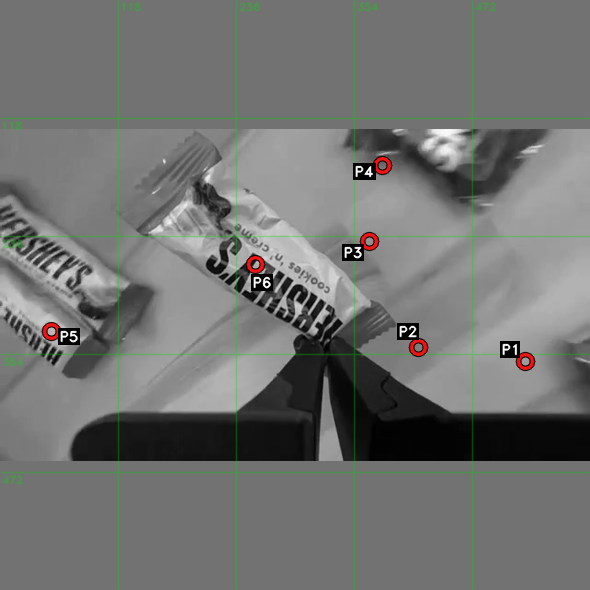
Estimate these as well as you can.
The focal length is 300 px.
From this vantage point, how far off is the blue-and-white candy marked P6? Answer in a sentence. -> Measured from the camera, the blue-and-white candy marked P6 is 9.2 cm away.
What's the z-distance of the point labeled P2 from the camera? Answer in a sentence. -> By my estimate, the point labeled P2 is 14.5 cm from the camera.
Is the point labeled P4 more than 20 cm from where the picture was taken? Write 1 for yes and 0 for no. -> 0
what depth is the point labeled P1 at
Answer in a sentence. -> The point labeled P1 lies at roughly 14.0 cm from the camera.
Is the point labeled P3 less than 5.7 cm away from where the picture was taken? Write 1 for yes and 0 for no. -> 0
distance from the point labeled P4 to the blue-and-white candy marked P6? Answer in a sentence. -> distance from the point labeled P4 to the blue-and-white candy marked P6 is roughly 7.4 cm
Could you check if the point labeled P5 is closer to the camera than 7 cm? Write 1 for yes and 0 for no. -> 0
